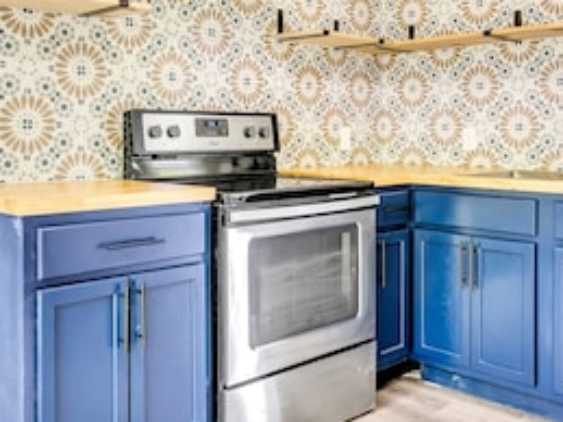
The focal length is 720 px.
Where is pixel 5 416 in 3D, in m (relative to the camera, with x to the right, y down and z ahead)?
(-0.75, 0.56, 1.99)

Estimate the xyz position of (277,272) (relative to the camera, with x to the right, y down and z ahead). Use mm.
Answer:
(-12, 205, 2401)

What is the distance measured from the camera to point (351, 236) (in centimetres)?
267

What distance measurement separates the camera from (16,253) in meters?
1.89

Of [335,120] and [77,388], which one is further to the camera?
[335,120]

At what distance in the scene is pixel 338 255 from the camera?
2627mm

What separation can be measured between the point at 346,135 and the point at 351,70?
1.15 feet

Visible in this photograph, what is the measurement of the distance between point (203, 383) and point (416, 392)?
112cm

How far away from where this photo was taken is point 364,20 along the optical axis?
3.83m

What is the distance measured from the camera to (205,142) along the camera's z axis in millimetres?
2936

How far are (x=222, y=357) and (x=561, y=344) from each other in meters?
1.25

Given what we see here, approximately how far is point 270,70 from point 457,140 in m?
1.01

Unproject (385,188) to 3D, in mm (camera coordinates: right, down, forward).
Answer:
(432, -96, 2953)

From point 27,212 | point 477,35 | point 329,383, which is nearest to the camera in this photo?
point 27,212

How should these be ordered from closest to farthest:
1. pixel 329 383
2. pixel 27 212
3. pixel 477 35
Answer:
pixel 27 212 < pixel 329 383 < pixel 477 35

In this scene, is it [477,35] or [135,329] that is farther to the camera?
[477,35]

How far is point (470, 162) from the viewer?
3.55 metres

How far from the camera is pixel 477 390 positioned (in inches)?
116

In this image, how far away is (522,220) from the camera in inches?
106

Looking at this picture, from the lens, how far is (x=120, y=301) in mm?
2059

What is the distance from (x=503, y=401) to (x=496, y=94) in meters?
1.43

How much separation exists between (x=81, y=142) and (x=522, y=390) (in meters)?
1.92

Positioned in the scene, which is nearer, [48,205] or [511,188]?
[48,205]
